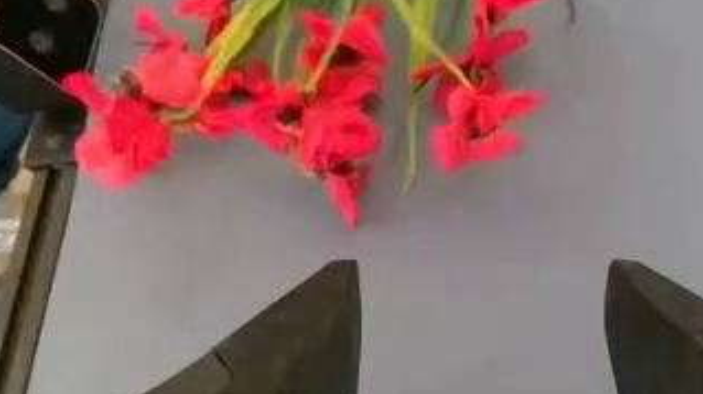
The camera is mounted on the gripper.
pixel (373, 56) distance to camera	21.1 cm
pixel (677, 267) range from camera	17.5 cm
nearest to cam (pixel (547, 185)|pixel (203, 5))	Pixel (547, 185)
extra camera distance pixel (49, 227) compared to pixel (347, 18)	3.8 cm
